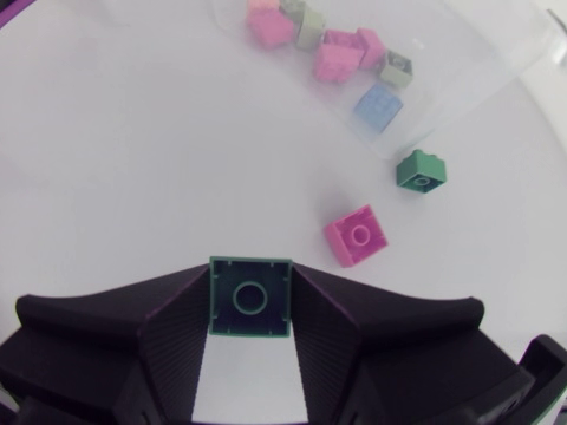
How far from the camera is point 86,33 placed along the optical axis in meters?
0.205

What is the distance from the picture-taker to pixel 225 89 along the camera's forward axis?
208mm

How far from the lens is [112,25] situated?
21.3 centimetres

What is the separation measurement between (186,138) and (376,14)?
16.7 centimetres

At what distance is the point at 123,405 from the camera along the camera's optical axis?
0.089 ft

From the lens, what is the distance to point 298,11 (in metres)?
0.152

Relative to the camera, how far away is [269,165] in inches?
7.70

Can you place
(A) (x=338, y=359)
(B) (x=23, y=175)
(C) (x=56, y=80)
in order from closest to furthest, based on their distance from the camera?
1. (A) (x=338, y=359)
2. (B) (x=23, y=175)
3. (C) (x=56, y=80)

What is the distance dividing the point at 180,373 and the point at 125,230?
0.137m

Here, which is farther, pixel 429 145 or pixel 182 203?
pixel 429 145

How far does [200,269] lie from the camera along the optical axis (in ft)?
0.286

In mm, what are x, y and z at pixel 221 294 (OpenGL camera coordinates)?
(-23, -31, -97)

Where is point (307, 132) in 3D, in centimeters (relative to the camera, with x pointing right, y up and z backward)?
(2.0, 6.3, -20.8)

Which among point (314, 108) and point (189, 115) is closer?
point (189, 115)

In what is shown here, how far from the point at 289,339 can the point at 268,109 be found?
175 millimetres

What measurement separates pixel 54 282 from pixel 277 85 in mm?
247

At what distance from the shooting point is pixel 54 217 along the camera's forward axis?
155 mm

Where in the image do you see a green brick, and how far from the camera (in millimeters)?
[249, 299], 98 millimeters
